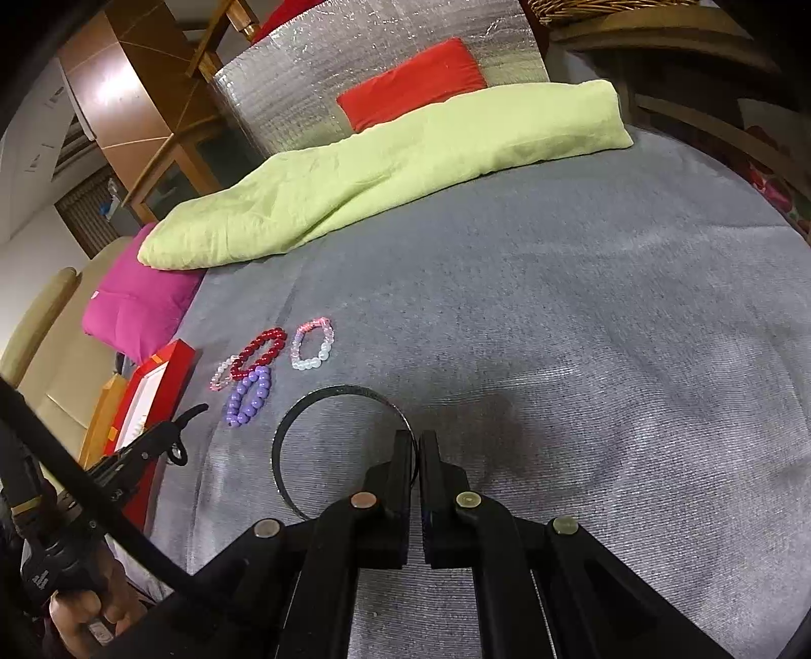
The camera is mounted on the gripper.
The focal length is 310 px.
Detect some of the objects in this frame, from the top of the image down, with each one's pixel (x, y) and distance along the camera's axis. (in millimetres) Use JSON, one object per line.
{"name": "light green blanket", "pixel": [293, 199], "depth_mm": 407}
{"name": "clear pink bead bracelet", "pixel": [324, 322], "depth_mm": 257}
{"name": "red bead bracelet", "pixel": [276, 335], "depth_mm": 283}
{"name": "pink white bead bracelet", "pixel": [222, 378], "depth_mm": 298}
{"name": "purple bead bracelet", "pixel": [237, 414], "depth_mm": 241}

